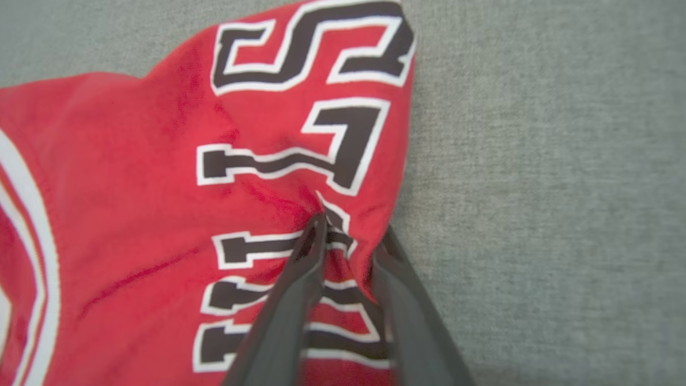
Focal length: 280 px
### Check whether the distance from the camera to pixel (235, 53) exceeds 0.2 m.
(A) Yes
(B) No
B

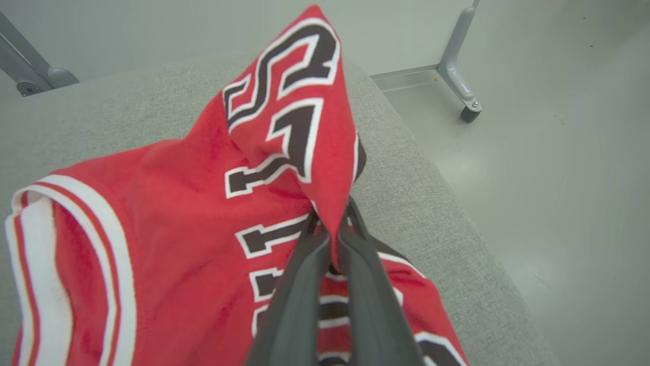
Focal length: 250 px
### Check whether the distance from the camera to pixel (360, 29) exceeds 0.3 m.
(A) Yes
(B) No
A

